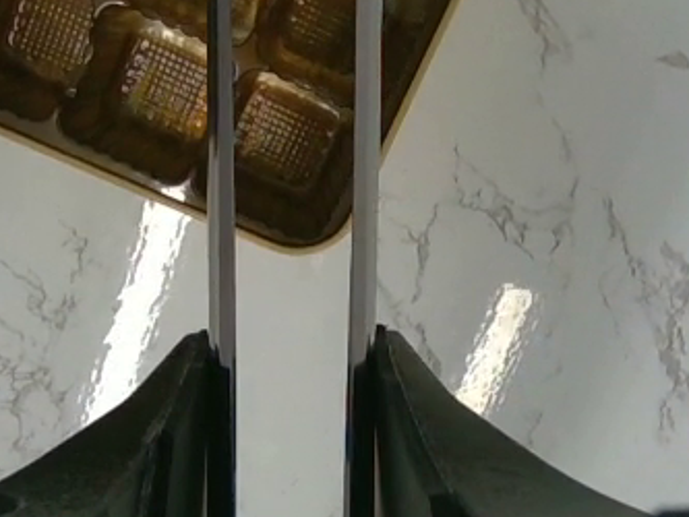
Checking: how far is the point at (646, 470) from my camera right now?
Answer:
It's roughly 32.9 centimeters from the lens.
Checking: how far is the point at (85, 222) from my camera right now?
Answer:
It's roughly 29.4 centimeters from the lens.
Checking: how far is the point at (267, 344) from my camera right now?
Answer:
It's roughly 30.9 centimeters from the lens.
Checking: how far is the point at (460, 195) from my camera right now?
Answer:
It's roughly 29.8 centimeters from the lens.
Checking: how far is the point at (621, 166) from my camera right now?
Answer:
It's roughly 29.8 centimeters from the lens.
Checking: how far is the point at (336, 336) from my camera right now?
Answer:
It's roughly 30.9 centimeters from the lens.
